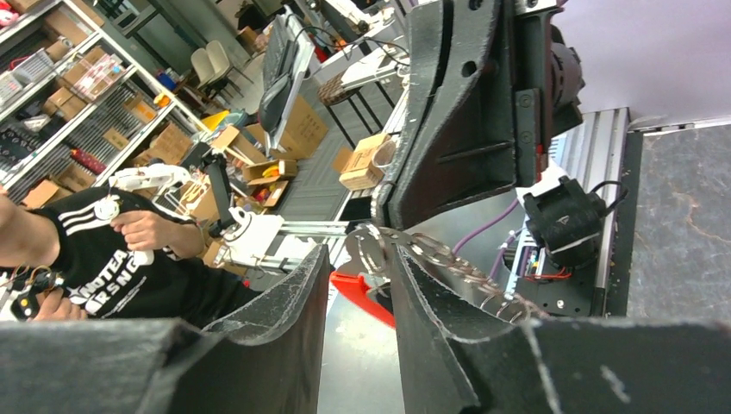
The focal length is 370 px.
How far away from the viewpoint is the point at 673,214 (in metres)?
0.507

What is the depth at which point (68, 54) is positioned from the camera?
9.677 feet

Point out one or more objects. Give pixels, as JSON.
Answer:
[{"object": "keyring", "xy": [448, 259]}]

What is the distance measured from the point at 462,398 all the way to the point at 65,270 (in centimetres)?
107.2

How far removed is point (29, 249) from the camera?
0.795 meters

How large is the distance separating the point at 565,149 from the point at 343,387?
0.579m

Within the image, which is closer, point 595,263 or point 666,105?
point 595,263

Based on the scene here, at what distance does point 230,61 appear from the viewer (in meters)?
5.143

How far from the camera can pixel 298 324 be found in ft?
0.251

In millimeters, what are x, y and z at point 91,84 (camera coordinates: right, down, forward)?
(-2255, -1017, 3046)

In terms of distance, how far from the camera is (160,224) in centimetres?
91.2

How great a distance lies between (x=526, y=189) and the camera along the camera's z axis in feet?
1.614

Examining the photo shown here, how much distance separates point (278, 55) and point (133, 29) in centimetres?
472.6

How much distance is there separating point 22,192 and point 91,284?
2.825 meters

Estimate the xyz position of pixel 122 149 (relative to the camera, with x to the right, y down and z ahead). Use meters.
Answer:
(-2.174, -0.524, 3.322)

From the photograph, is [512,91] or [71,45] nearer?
[512,91]

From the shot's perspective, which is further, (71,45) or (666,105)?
(71,45)

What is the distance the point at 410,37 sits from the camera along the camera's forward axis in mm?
197
